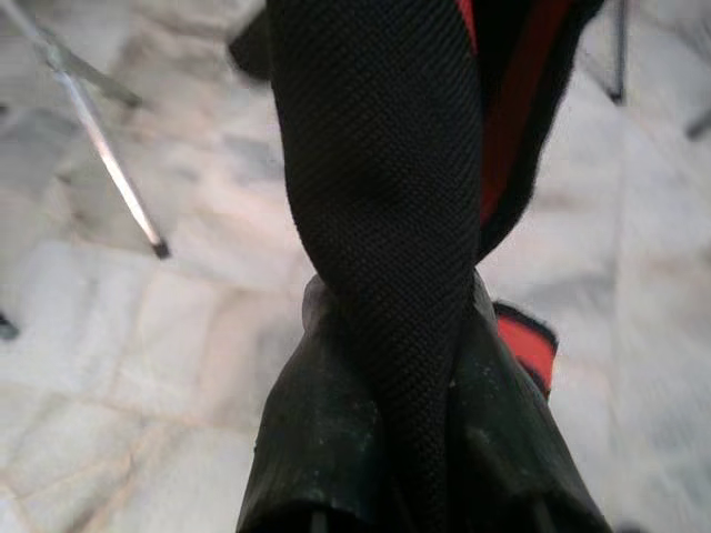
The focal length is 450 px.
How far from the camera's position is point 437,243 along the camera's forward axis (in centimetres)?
5.8

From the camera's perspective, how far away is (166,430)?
2.396ft

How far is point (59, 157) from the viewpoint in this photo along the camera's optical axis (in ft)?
3.184

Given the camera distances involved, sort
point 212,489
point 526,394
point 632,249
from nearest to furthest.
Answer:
point 526,394
point 212,489
point 632,249

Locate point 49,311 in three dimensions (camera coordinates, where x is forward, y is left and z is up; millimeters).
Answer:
(820, 562, -76)

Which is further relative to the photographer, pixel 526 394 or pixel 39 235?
pixel 39 235

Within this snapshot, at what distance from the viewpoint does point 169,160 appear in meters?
0.959

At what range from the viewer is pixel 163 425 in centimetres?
73.3

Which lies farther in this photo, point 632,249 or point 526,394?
point 632,249

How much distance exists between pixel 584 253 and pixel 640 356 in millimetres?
206

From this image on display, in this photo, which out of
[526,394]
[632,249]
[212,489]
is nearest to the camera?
[526,394]

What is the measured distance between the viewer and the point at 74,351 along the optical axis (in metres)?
0.789

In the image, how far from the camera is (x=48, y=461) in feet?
2.347

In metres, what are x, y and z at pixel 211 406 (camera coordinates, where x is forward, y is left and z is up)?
(0.744, 0.237, -0.228)

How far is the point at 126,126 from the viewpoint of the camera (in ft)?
3.315

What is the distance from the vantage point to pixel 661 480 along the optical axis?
66.4 cm

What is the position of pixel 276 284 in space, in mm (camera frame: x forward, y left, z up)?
(831, 145, -28)

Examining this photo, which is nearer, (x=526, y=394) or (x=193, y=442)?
(x=526, y=394)

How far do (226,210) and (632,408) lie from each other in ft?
2.654

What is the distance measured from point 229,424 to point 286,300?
0.231m

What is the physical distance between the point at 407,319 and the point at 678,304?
949 millimetres

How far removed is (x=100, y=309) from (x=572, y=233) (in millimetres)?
903

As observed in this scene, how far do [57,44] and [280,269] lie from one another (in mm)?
498
